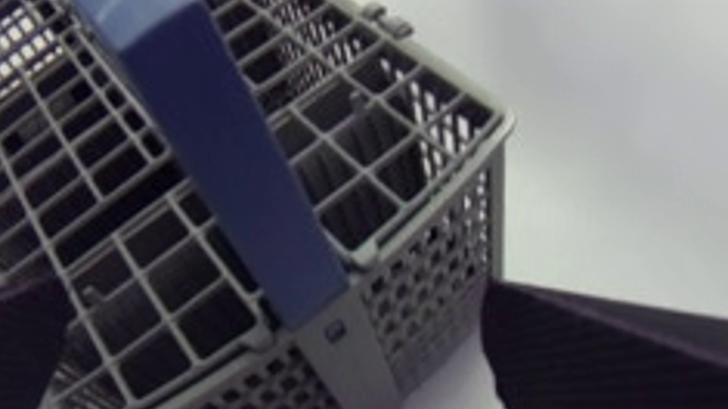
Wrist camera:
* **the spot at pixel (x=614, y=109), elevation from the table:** 0.0 inches
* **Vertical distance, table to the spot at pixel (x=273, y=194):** 6.3 inches
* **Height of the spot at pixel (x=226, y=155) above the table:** 6.9 inches
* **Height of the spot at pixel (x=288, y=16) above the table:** 4.6 inches
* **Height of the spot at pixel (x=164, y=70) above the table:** 7.8 inches
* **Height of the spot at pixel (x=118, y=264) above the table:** 4.6 inches
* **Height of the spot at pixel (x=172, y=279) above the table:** 4.5 inches
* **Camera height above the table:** 10.7 inches
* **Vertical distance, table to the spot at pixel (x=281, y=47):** 4.6 inches
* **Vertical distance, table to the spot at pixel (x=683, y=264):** 0.0 inches
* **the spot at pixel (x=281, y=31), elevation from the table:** 4.7 inches
